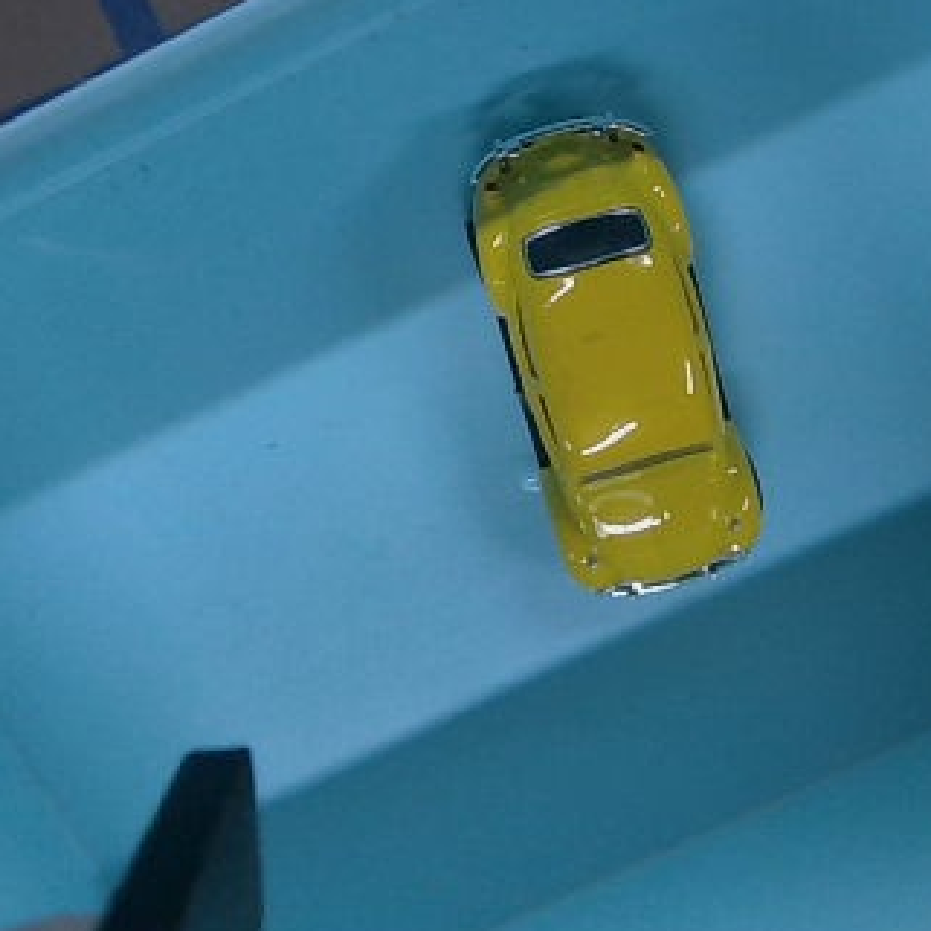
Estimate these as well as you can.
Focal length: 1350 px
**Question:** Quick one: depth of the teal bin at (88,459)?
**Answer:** 31.5 centimeters

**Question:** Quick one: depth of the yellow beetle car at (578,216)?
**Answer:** 27.5 centimeters

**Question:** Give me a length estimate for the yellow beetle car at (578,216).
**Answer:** 10.0 centimeters

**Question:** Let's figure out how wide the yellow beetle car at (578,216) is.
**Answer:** 4.1 centimeters

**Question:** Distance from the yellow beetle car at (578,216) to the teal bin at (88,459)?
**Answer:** 13.1 centimeters

